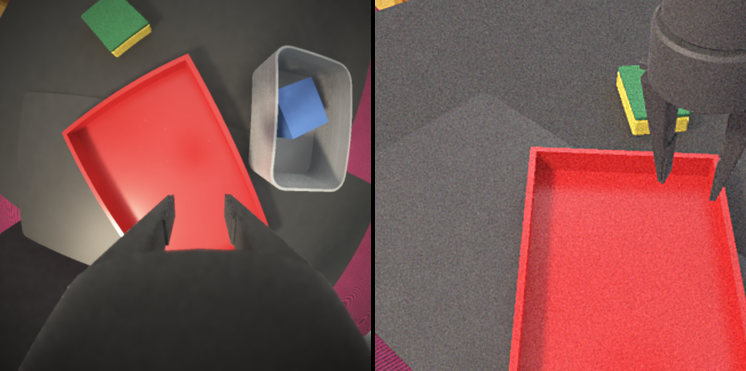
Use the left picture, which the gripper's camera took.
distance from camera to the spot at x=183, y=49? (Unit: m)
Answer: It's about 0.213 metres away.
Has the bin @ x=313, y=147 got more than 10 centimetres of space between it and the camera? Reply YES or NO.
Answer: YES
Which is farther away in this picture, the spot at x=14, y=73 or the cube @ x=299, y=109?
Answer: The spot at x=14, y=73 is further away.
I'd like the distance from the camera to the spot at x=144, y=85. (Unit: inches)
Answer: I'd say 8.5 inches.
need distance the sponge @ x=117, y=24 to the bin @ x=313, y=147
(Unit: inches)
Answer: roughly 12.4 inches
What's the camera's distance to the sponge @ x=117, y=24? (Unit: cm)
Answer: 18.1 centimetres, roughly.
